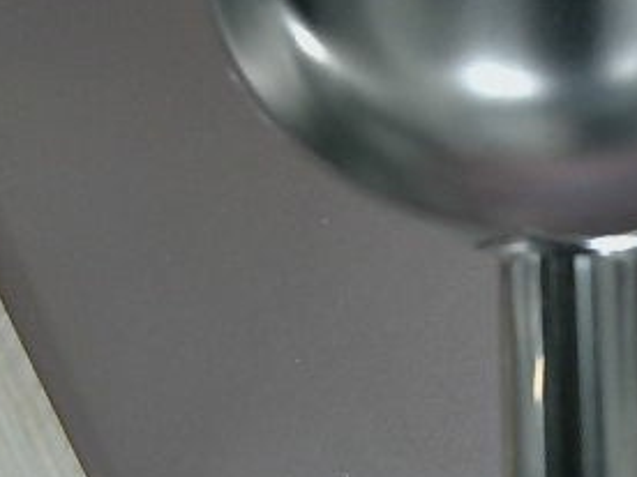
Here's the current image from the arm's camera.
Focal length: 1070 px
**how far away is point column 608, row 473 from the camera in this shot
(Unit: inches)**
4.0 inches

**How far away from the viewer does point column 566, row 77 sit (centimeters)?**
10.9 centimeters

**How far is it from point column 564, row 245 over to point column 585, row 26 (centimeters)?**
2.3 centimeters

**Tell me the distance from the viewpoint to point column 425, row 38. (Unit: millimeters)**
113 millimeters

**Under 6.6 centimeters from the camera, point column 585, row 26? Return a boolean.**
false

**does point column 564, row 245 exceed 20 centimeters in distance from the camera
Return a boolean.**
false

